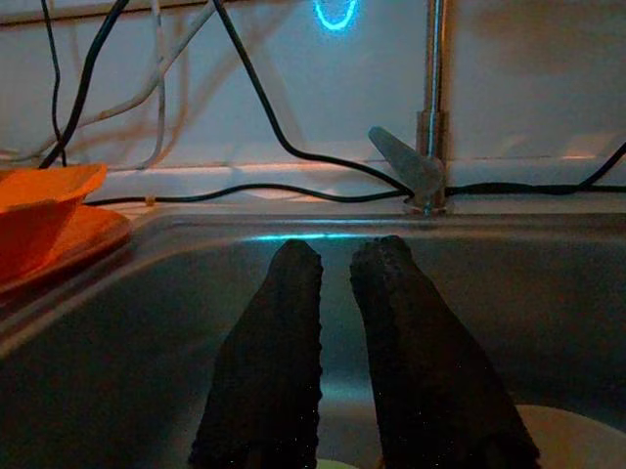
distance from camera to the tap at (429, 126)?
roughly 12.9 inches
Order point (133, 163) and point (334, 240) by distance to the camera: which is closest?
point (334, 240)
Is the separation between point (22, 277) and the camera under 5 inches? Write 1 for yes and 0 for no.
0
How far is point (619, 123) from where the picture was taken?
roughly 13.8 inches
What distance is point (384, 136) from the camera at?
roughly 12.3 inches
